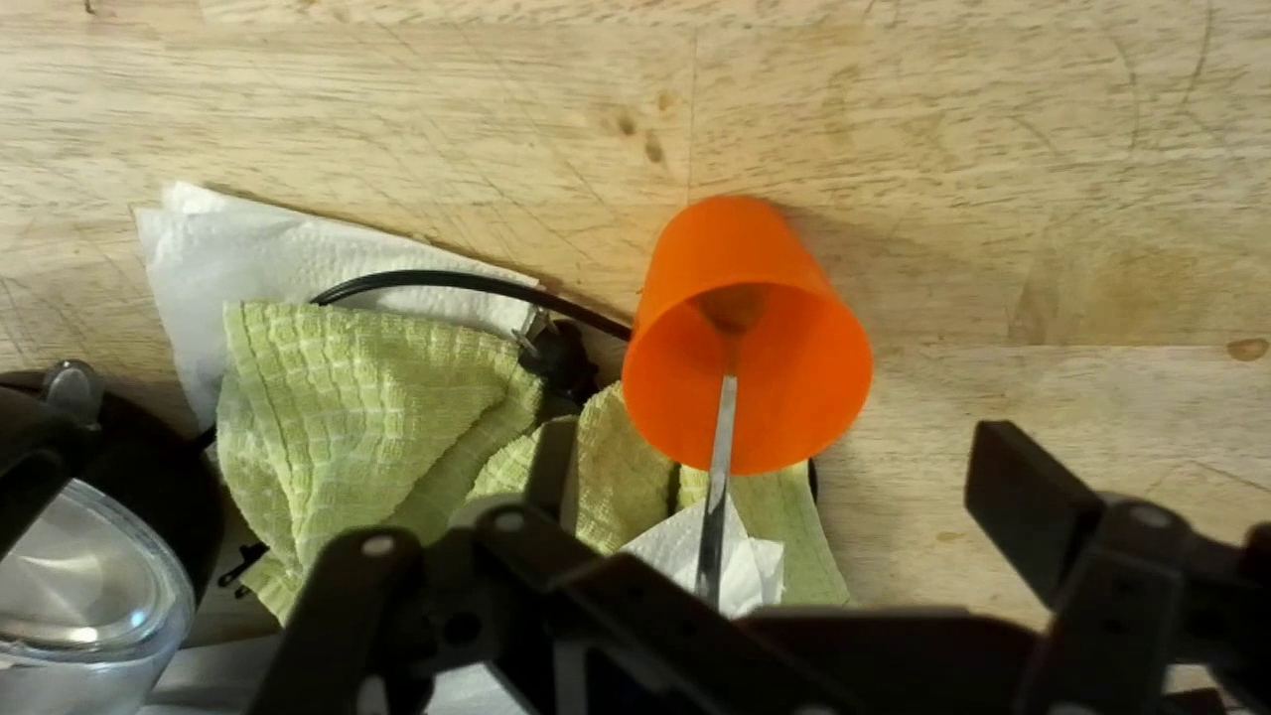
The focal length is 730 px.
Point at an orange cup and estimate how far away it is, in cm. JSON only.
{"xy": [726, 244], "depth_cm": 21.6}
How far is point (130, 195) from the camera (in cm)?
27.2
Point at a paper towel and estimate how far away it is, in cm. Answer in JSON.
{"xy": [235, 249], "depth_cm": 26.9}
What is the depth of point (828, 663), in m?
0.086
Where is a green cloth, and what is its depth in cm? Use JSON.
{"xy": [377, 410], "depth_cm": 27.4}
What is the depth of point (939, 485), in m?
0.356
